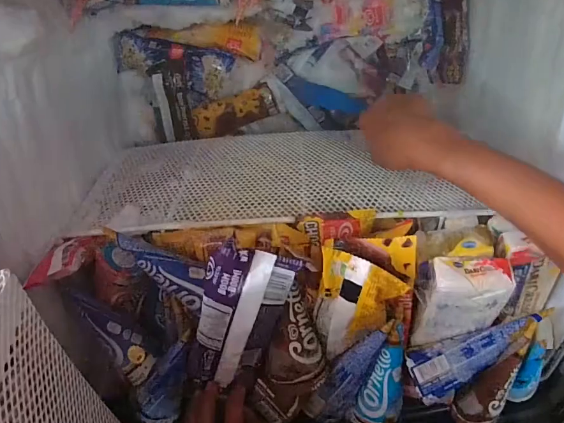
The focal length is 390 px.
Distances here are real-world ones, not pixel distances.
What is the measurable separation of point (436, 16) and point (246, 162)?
355 mm

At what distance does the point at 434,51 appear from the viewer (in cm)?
51.1

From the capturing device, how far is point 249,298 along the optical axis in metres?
0.274

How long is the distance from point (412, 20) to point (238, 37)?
0.274 m

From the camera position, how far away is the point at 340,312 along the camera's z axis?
0.963ft

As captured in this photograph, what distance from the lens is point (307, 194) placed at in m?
0.386

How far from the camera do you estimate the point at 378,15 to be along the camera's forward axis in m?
0.553

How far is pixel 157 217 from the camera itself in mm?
367

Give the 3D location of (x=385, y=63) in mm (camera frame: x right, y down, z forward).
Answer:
(179, -268, 648)

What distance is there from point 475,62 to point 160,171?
46.3 cm

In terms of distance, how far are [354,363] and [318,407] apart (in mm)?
75

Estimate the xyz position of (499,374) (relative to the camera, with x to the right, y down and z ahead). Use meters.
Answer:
(0.197, 0.147, 0.295)

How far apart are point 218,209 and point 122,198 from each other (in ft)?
0.387

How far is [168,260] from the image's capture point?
12.47 inches

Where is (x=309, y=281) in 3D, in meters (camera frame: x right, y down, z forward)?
(0.021, 0.054, 0.304)

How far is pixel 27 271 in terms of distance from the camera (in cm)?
30.4

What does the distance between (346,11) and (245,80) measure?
189 mm

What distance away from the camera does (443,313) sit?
12.06 inches
